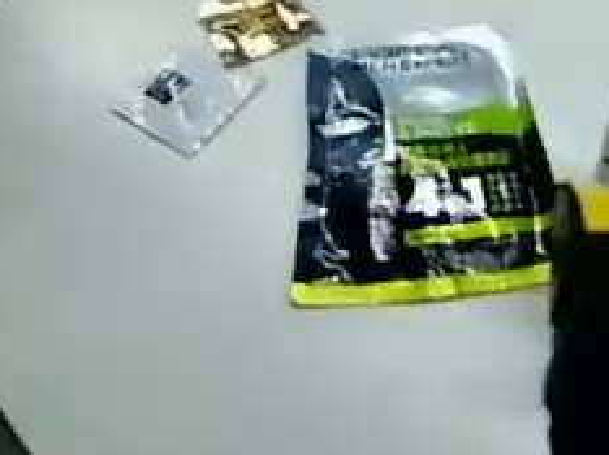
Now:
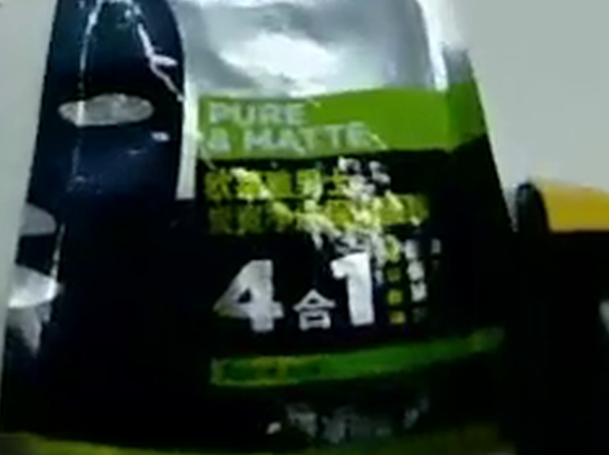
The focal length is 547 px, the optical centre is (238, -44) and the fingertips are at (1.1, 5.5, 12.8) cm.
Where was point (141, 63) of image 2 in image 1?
[360, 104]
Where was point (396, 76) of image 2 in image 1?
[491, 101]
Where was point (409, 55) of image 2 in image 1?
[497, 92]
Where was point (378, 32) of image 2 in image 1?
[480, 82]
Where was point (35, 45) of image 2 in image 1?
[297, 99]
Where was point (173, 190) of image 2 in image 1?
[382, 157]
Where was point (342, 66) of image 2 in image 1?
[461, 98]
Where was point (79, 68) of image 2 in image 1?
[326, 109]
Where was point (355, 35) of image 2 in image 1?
[468, 84]
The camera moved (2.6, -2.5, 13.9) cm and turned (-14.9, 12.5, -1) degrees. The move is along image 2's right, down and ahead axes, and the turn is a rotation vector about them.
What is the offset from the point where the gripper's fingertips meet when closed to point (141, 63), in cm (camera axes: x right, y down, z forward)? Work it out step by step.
In image 1: (360, 104)
Lens distortion: too large to triangulate
Depth ≈ 14.3 cm
Right of the camera = (x − centre x) × depth ÷ focal length = (141 − 238) × 14.3 ÷ 547 = -2.5 cm
Down from the camera = (y − centre y) × depth ÷ focal length = (63 − (-44)) × 14.3 ÷ 547 = 2.8 cm
From the fingertips = (right, down, depth) − fingertips = (-2.5, 2.8, 14.3) − (1.1, 5.5, 12.8) = (-3.6, -2.7, 1.5) cm
Between the fingers? no
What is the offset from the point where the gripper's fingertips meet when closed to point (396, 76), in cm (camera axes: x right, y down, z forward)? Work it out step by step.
In image 1: (491, 101)
Lens distortion: too large to triangulate
Depth ≈ 13.7 cm
Right of the camera ≈ 4.2 cm
Down from the camera ≈ 3.2 cm
From the fingertips = (right, down, depth) − fingertips = (4.2, 3.2, 13.7) − (1.1, 5.5, 12.8) = (3.1, -2.3, 0.9) cm
Between the fingers? no
